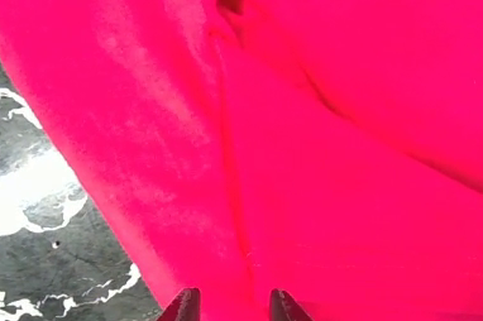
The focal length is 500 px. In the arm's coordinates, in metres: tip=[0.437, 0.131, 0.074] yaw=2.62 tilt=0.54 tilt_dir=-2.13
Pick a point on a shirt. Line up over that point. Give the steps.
Shirt: at (398, 116)
Going straight down, the gripper lands at: (231, 251)
Error right in the picture ≈ 0.062 m
Error up in the picture ≈ 0.048 m
Picture right, in the arm's axes = (cos(yaw), sin(yaw)) = (cos(2.62), sin(2.62)) = (-0.867, 0.498)
Picture up, in the arm's axes = (-sin(yaw), cos(yaw)) = (-0.498, -0.867)
Move = error right · picture right + error up · picture up = 0.062 · (-0.867, 0.498) + 0.048 · (-0.498, -0.867) = (-0.078, -0.011) m
New position = tip + move = (0.437, 0.131) + (-0.078, -0.011) = (0.359, 0.120) m
Distance to move = √((-0.078)² + (-0.011)²) = 0.079 m
Lined up before moving (within 0.02 m)? 0.079 ≥ 0.02, so no
